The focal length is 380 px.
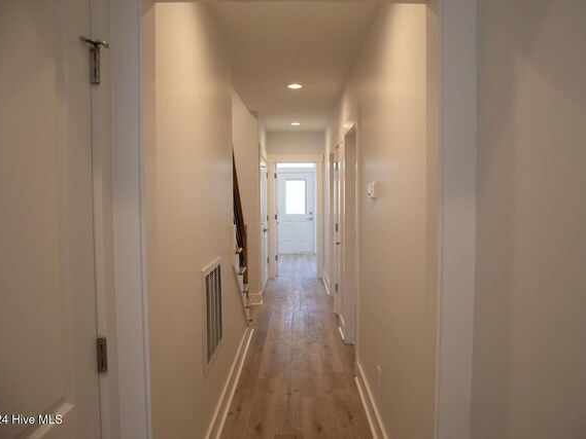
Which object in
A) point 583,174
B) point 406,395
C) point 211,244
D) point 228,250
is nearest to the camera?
point 583,174

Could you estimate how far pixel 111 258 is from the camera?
1.08 metres

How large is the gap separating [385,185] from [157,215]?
127 cm

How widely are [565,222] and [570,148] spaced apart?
6.6 inches

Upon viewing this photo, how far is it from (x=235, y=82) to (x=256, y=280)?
2.60 meters

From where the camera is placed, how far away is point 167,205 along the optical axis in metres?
1.41

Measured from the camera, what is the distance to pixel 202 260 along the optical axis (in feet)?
6.66

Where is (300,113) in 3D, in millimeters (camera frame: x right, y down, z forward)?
(104, -1511, 5358)

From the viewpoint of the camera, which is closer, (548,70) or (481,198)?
(548,70)

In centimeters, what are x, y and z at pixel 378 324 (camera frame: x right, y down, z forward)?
(53, 65, 231)

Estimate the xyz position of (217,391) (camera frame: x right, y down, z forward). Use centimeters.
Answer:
(-48, 109, 239)

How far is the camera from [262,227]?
5.45 m

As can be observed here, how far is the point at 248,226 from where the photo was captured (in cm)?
513

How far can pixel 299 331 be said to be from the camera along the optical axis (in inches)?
164

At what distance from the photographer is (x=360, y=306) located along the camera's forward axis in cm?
296

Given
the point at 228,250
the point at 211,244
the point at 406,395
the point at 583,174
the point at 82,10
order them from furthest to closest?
the point at 228,250 > the point at 211,244 > the point at 406,395 > the point at 82,10 > the point at 583,174

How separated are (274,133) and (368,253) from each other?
15.2ft

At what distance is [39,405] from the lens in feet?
2.69

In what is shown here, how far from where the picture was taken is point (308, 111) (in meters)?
5.22

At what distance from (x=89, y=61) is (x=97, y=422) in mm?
975

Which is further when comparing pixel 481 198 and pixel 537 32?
pixel 481 198

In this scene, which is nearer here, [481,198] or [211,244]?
[481,198]

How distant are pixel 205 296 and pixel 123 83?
4.20ft
